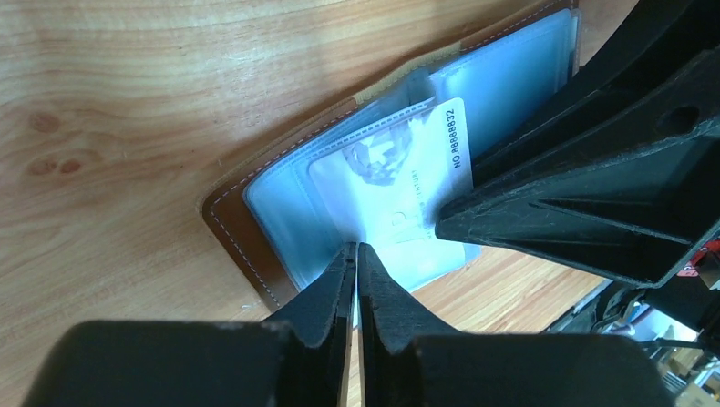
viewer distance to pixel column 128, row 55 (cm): 9
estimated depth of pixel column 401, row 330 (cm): 7
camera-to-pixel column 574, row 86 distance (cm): 14
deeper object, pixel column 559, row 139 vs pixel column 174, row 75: pixel column 559, row 139
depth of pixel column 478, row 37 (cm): 14
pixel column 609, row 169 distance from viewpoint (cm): 12
